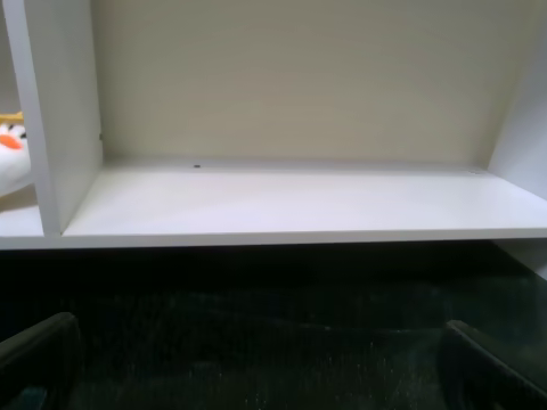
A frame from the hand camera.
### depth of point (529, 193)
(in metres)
0.483 metres

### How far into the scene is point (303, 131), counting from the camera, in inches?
19.2 inches

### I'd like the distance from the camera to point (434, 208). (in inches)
15.7 inches

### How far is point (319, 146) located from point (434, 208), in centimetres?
17.1 centimetres

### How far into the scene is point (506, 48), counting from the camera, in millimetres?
489 millimetres

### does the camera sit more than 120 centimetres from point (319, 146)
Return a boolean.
false

